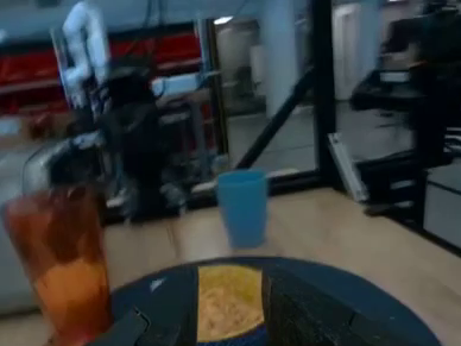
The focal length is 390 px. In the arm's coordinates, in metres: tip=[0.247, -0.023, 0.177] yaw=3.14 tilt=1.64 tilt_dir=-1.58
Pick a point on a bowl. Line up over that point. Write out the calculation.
Bowl: at (228, 302)
Going straight down, the gripper lands: below the image
Gap right in the image ≈ 0.000 m
Gap up in the image ≈ 0.223 m
Image right, in the arm's axes = (cos(yaw), sin(yaw)) = (cos(3.14), sin(3.14)) = (-1.000, 0.002)
Image up, in the arm's axes = (-sin(yaw), cos(yaw)) = (-0.002, -1.000)
Move = gap right × image right + gap up × image up = 0.000 × (-1.000, 0.002) + 0.223 × (-0.002, -1.000) = (0.000, -0.223) m
Target = tip + move = (0.247, -0.023) + (0.000, -0.223) = (0.247, -0.246) m
Distance to move = √(0.000² + (-0.223)²) = 0.223 m
Lined up before moving (within 0.02 m)? 0.223 ≥ 0.02, so no
